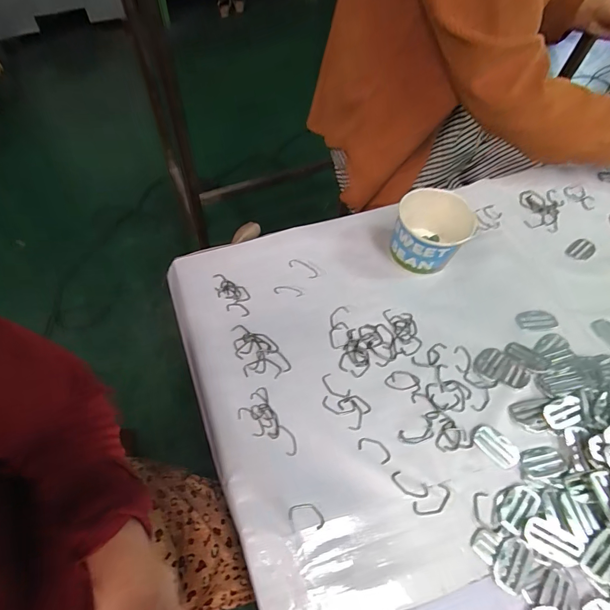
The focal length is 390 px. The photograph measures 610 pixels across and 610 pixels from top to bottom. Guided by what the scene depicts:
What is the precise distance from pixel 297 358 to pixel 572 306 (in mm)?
365

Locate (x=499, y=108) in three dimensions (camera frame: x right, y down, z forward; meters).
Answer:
(0.262, -0.267, 0.572)

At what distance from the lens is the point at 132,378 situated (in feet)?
3.819

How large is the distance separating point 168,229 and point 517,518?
140.8cm

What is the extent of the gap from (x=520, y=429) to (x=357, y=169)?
0.512 meters

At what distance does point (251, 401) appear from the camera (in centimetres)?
42.7

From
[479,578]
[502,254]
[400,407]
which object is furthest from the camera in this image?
[502,254]

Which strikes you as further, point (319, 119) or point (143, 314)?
point (143, 314)

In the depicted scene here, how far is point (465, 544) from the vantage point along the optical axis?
0.376m

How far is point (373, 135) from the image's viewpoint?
27.97 inches

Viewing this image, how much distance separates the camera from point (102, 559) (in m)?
0.220

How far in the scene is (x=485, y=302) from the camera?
0.530m

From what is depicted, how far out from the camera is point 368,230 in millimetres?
580

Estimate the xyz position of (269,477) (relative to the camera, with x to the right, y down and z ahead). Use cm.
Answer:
(-3.8, 17.7, 38.8)

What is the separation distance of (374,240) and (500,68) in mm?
264

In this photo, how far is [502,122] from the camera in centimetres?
59.1

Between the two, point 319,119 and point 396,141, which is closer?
point 396,141

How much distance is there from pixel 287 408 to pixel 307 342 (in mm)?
88

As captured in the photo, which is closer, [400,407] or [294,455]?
[294,455]

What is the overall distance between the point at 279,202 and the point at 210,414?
1.134 meters

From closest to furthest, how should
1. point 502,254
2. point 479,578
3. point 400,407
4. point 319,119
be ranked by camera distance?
point 479,578 → point 400,407 → point 502,254 → point 319,119

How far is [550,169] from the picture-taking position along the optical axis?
690 mm

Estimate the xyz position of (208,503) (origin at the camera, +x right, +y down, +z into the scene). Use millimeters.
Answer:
(-125, 255, 478)
